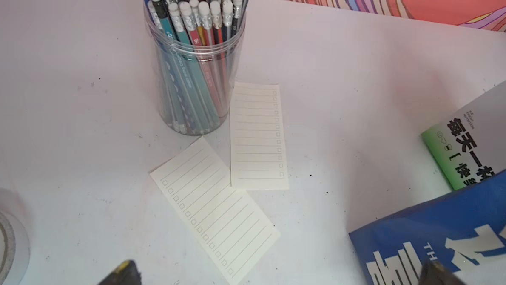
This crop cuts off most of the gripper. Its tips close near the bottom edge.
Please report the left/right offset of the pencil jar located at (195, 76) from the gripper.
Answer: 7.2 cm left
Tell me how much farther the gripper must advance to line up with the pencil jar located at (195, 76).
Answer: 17.9 cm
